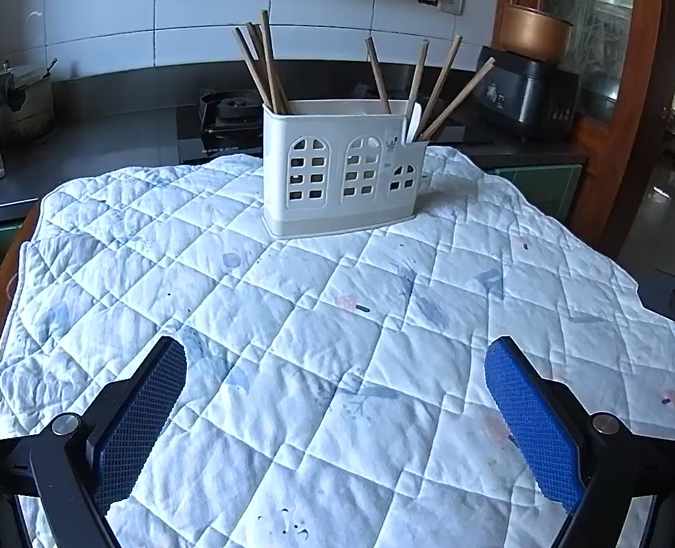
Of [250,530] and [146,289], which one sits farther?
[146,289]

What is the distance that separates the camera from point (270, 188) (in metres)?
0.422

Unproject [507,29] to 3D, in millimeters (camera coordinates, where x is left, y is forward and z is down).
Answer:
(-501, 910, -696)

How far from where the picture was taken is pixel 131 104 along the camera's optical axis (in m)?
0.916

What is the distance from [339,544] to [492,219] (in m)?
0.461

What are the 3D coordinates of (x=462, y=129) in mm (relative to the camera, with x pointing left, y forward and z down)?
(-337, 975, -382)

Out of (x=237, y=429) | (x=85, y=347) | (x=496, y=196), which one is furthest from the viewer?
(x=496, y=196)

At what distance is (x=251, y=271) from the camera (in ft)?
1.290

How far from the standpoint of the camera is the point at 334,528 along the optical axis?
20.1 centimetres

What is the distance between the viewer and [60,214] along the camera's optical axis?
1.453ft

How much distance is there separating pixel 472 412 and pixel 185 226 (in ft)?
1.201

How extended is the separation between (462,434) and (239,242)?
0.301 meters

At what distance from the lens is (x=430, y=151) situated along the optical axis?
724 mm

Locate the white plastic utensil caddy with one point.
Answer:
(341, 167)

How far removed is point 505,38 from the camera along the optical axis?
933 mm

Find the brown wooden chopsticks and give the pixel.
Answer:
(267, 64)

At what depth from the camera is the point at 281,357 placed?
0.310m

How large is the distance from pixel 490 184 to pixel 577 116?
28.53 inches

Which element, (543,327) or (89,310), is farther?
(543,327)
